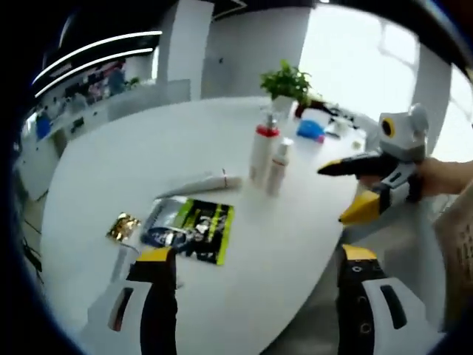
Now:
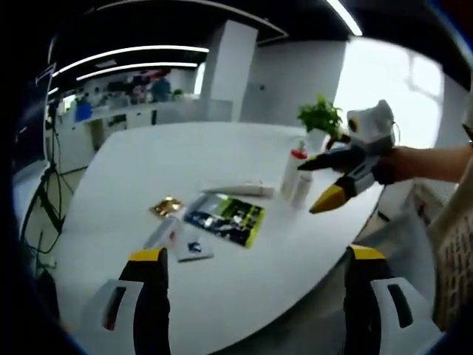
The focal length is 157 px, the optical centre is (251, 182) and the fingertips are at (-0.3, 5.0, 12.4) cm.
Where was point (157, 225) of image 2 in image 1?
[115, 255]
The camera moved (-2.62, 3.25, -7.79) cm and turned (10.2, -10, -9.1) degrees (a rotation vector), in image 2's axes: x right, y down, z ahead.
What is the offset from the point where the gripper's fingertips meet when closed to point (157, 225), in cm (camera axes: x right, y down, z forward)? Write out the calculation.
Same point in image 1: (115, 255)
Lens distortion: too large to triangulate
Estimated depth ~ 26.0 cm
Right of the camera ~ -18.4 cm
Down from the camera ~ 8.6 cm
From the fingertips = (right, down, depth) - fingertips = (-18.4, 8.6, 26.0) - (-0.3, 5.0, 12.4) = (-18.1, 3.6, 13.6) cm
Is that point where the fingertips would close? no
